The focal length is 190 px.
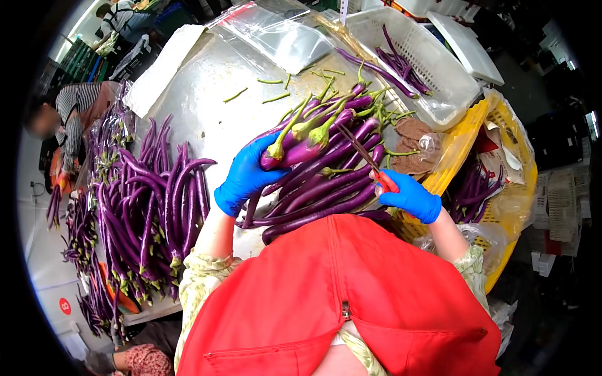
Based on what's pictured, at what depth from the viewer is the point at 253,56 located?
54.6cm

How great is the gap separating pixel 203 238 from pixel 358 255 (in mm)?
261

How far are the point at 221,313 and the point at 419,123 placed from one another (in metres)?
0.623

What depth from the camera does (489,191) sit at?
0.603 metres

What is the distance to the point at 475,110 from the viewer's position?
44.9cm

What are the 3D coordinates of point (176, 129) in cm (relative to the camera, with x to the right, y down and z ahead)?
(-48.6, -21.2, 55.0)

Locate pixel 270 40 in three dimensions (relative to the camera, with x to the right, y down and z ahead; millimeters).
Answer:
(-144, -538, 538)

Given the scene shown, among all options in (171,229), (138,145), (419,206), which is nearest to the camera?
(419,206)

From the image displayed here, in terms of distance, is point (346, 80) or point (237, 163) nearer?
point (237, 163)

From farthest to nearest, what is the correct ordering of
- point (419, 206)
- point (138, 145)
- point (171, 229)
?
point (138, 145) → point (171, 229) → point (419, 206)

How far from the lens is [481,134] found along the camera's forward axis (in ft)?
1.793

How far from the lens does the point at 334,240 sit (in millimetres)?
269

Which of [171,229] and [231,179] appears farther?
[171,229]

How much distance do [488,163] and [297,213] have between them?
916 mm

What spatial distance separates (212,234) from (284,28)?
28.24 inches

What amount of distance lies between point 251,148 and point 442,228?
34.8 cm

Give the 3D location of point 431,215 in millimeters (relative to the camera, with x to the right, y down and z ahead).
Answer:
(202, 46, 273)

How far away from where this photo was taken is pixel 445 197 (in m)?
0.567

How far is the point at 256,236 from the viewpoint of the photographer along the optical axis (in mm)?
508

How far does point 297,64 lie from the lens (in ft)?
1.735

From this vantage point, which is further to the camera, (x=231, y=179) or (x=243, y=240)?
(x=243, y=240)

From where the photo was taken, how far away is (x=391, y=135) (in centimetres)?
51.1

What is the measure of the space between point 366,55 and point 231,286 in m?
0.715
